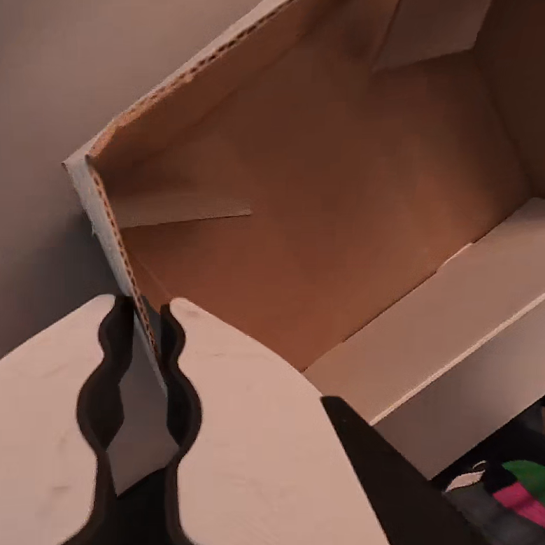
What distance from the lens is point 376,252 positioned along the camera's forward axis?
0.510 meters

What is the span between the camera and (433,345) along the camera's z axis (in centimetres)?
45.7

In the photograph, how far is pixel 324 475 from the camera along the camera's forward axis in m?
0.081

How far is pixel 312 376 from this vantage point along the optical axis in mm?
492

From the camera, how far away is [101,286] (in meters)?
0.425
